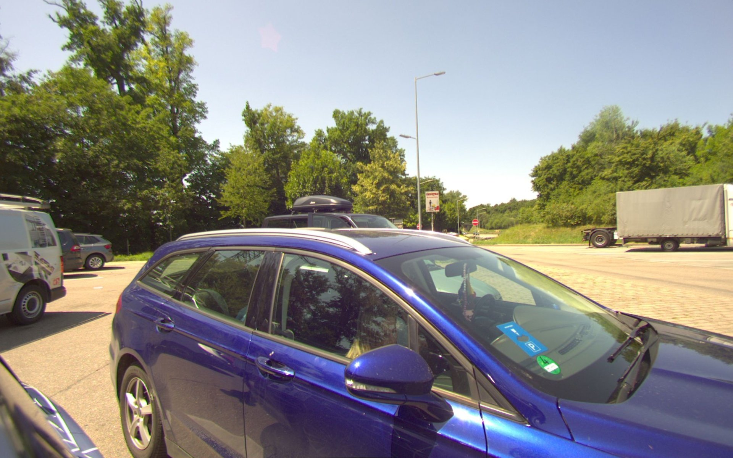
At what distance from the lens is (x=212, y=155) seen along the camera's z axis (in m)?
42.6

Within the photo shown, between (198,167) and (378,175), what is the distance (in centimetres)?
2435

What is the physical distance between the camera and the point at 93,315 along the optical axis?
23.4 ft

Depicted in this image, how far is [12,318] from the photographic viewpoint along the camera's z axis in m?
6.04

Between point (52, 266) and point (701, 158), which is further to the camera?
point (701, 158)

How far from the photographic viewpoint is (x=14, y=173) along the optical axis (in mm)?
21261

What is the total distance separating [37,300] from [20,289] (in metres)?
0.43

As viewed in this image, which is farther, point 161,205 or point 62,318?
point 161,205

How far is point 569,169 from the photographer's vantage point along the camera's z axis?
146 feet

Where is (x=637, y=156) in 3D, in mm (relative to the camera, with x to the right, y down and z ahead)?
(25123, -6290, 34604)

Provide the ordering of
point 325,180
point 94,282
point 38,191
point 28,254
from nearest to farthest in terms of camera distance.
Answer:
point 28,254 → point 94,282 → point 38,191 → point 325,180

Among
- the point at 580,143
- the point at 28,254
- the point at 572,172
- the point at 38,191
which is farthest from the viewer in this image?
the point at 580,143

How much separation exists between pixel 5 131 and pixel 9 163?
1.93 m

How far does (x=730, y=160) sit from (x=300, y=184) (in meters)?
36.2

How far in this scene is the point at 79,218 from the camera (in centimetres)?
2370

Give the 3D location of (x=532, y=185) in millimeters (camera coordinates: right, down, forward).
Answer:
(22972, -5520, 51062)

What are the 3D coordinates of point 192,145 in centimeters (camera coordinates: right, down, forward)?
(-1626, -774, 3670)

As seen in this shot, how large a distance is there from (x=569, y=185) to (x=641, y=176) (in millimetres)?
9488

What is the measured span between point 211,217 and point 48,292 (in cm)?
3267

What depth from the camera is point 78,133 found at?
994 inches

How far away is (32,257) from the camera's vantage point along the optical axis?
21.1 ft

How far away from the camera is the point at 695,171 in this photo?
32.7m

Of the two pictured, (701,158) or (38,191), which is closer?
(38,191)
